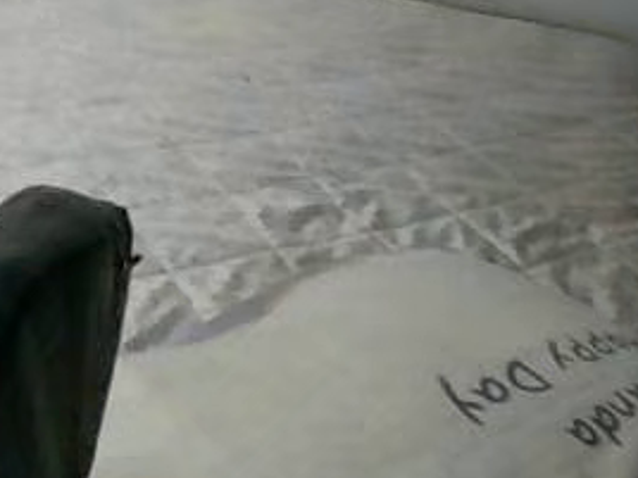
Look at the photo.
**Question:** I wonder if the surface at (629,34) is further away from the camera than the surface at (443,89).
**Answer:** Yes.

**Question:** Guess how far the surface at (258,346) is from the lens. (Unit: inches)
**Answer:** Around 18.6 inches.

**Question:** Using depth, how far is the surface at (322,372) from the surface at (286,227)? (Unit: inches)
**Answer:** Around 14.5 inches.

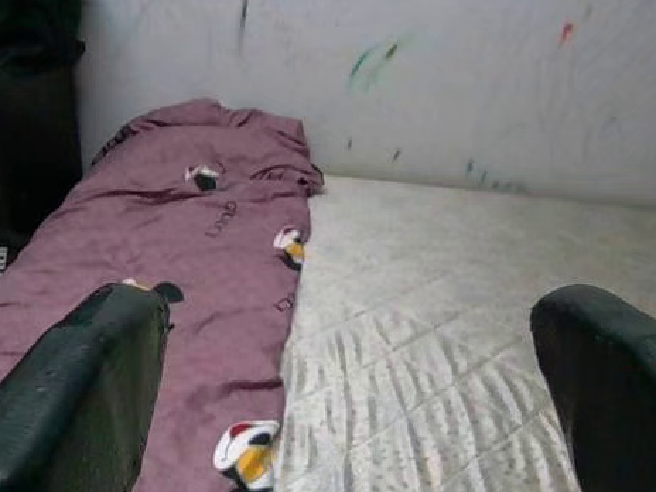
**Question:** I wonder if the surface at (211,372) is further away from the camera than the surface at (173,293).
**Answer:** No.

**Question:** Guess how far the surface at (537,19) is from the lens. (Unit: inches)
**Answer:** Around 49.5 inches.

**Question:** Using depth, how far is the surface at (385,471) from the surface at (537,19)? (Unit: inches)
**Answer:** Around 41.6 inches.

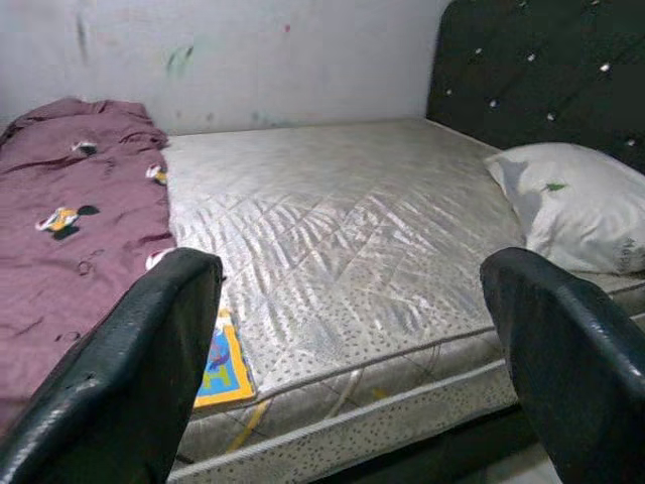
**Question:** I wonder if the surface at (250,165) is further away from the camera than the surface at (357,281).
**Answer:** Yes.

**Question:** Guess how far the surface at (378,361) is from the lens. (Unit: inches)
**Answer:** Around 24.4 inches.

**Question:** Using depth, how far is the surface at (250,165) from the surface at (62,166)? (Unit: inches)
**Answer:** Around 20.4 inches.

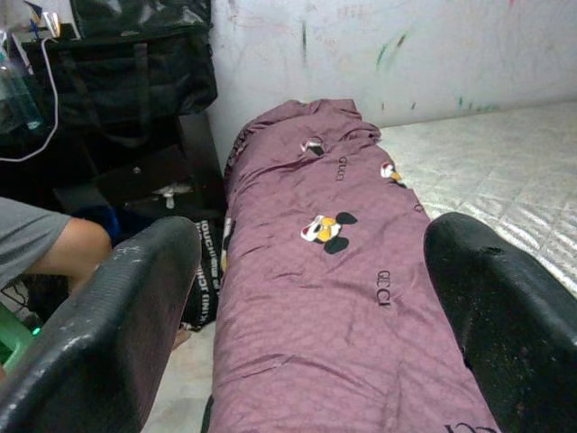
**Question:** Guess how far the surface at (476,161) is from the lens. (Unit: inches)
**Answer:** Around 39.8 inches.

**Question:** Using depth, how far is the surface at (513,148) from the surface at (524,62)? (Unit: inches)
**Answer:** Around 18.1 inches.

